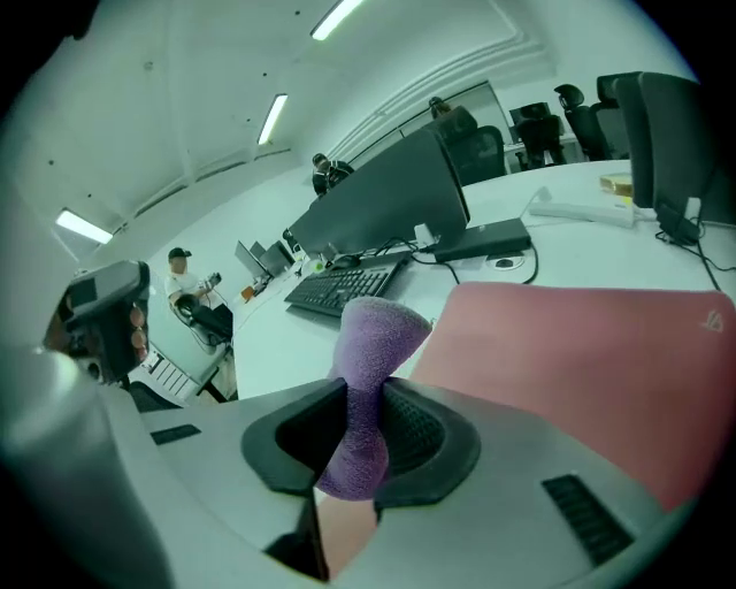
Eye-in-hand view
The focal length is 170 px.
**Question:** Out of the cloth near (361, 385) and point (374, 232), which is closer in?
**Answer:** The cloth near (361, 385).

**Question:** distance from camera to point (392, 211)? (Unit: metres) Round it.
**Answer:** Approx. 0.43 m.

**Question:** how far away is point (500, 170) from the camera in this shot
(Unit: metres) Round it.
**Answer:** Approx. 0.62 m.

**Question:** How much distance lies between point (392, 211) and point (335, 396), point to point? (Unit: metres) Round it.
**Answer:** Approx. 0.45 m.

**Question:** Next, the distance between point (374, 232) and the cloth near (361, 385). (Unit: metres) Round it.
**Answer:** Approx. 0.50 m.

**Question:** Find which of point (247, 193) and point (459, 166) lies farther from the camera.
**Answer:** Point (247, 193).

**Question:** Which sits in front relative to the camera, point (335, 396) or point (280, 333)?
**Answer:** Point (335, 396).

